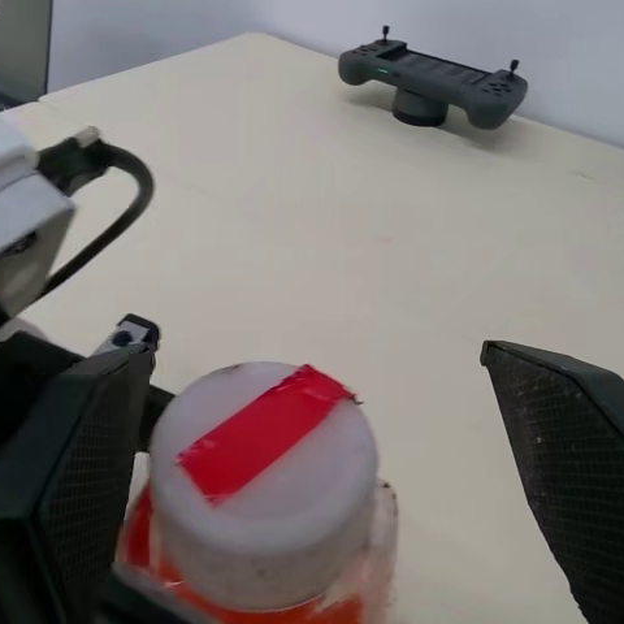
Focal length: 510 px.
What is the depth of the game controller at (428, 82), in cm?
56.3
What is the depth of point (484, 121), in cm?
51.6
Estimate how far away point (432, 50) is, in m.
0.64
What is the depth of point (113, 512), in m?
0.08
